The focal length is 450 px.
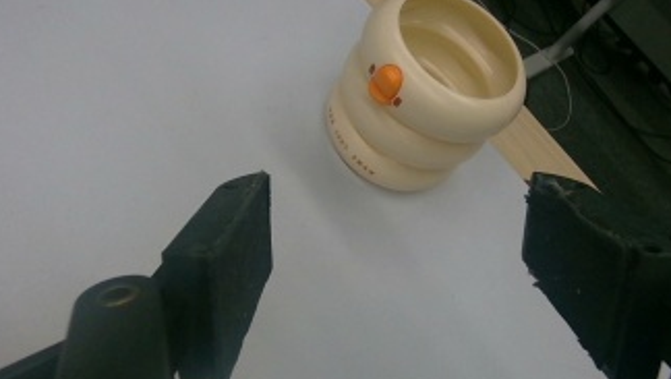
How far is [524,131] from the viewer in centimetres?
41.4

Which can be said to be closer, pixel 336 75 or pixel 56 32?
pixel 56 32

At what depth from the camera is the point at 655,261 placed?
64 millimetres

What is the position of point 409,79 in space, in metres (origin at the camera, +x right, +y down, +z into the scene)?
(0.038, -0.056, 0.227)

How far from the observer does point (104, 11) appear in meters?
0.296

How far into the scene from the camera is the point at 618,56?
1.715 meters

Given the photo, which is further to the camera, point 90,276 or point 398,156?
point 398,156

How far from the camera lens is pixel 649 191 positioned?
56.42 inches

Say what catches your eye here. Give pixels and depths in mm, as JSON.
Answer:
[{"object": "cup", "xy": [427, 85], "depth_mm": 225}]

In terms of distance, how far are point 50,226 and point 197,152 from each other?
0.085 m

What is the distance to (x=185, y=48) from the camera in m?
0.304

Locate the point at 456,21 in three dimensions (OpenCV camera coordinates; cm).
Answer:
(7.5, -10.4, 27.3)

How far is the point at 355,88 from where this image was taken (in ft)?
0.857

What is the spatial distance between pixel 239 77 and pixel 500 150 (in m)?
0.229

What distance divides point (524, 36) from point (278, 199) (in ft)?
5.011

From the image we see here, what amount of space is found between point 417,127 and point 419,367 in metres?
0.140

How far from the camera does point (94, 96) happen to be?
10.60 inches

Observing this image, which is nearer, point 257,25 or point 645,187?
point 257,25
